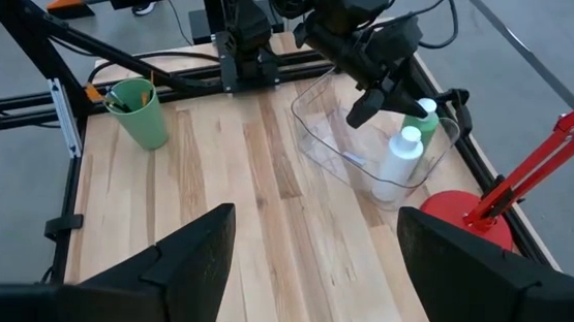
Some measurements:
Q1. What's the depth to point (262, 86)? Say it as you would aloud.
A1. twenty-nine inches

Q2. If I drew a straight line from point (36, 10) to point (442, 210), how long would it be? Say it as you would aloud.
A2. twenty-nine inches

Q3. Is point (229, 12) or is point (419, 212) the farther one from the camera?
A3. point (229, 12)

